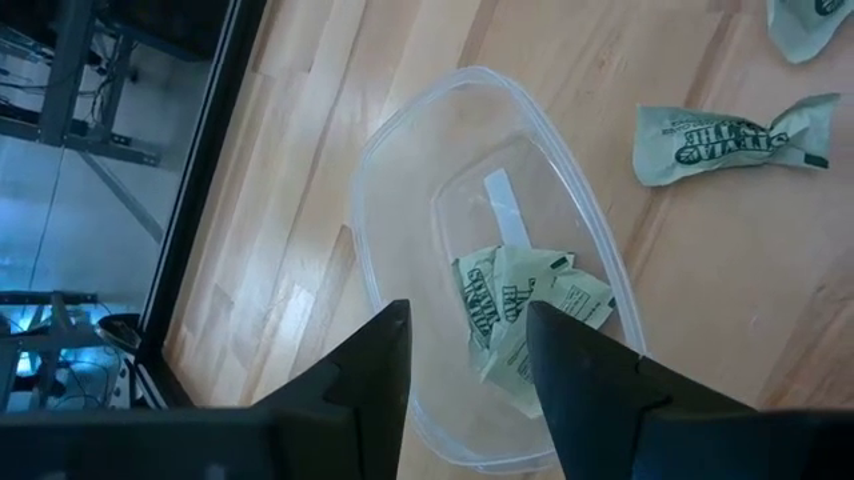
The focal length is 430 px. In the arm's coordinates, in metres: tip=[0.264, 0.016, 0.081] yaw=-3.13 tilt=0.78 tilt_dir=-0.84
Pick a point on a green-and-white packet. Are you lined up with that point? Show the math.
Green-and-white packet: pixel (691, 142)
Where the gripper would land if lowered straight down: (568, 325)
Error right in the picture ~ 0.052 m
Error up in the picture ~ 0.061 m
Picture right, in the arm's axes = (cos(yaw), sin(yaw)) = (cos(-3.13), sin(-3.13)) = (-1.000, -0.012)
Picture up, in the arm's axes = (-sin(yaw), cos(yaw)) = (0.012, -1.000)
Move = error right * picture right + error up * picture up = 0.052 * (-1.000, -0.012) + 0.061 * (0.012, -1.000) = (-0.051, -0.062) m
Goal = tip + move = (0.264, 0.016) + (-0.051, -0.062) = (0.213, -0.046) m
Length of the move = sqrt((-0.051)**2 + (-0.062)**2) = 0.080 m
Lined up (within 0.02 m)? 0.080 >= 0.02, so no
